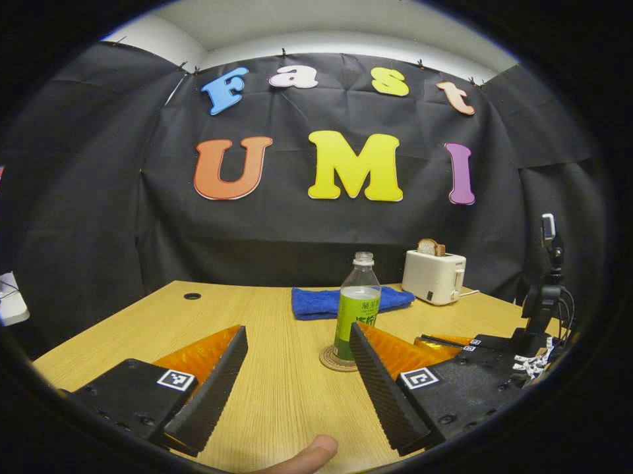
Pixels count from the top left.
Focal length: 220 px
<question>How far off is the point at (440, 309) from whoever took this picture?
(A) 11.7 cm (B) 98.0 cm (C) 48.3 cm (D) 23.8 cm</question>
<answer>C</answer>
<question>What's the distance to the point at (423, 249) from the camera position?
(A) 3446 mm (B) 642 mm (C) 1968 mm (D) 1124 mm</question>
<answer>B</answer>
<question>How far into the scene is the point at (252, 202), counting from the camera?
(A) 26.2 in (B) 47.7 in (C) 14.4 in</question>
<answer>A</answer>
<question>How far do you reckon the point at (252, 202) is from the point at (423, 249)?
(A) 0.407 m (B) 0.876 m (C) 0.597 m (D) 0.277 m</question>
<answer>C</answer>
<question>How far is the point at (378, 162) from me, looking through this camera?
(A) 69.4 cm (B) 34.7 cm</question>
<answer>A</answer>
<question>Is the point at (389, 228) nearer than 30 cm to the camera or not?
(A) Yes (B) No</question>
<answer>B</answer>
